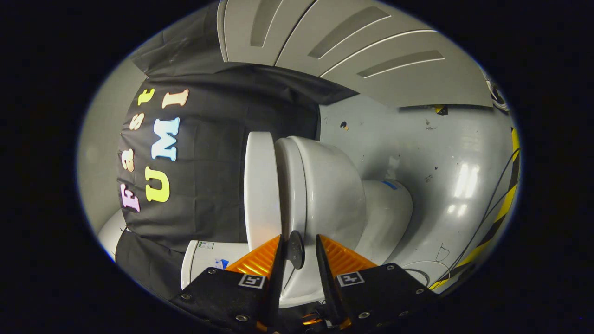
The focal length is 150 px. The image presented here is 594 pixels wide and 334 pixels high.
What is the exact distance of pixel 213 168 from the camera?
922 millimetres

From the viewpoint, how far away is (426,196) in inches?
11.43

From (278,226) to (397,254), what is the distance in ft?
1.404

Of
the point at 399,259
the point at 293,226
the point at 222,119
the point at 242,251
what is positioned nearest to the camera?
the point at 293,226

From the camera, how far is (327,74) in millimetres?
263

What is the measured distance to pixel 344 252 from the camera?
3.95 inches

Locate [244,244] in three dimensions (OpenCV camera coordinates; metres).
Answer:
(-0.203, 0.291, 0.461)

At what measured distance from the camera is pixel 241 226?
1.012 meters

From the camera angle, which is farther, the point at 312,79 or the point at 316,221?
the point at 312,79

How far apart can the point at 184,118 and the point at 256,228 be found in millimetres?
1196

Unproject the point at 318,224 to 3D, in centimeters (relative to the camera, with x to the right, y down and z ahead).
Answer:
(1.6, 5.8, 14.3)

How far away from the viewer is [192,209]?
0.910 meters

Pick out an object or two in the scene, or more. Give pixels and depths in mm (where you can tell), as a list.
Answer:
- small dark round disc [295, 249]
- black cloth wall [218, 162]: 924 mm
- white toilet [325, 190]: 151 mm
- glossy grey floor [446, 153]
- seat [290, 186]: 151 mm

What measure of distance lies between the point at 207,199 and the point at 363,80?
115.4 centimetres

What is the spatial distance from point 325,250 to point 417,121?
45.0cm

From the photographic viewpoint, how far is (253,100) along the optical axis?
0.914 metres

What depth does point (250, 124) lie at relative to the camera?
3.071 feet

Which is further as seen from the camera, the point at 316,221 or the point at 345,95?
the point at 345,95
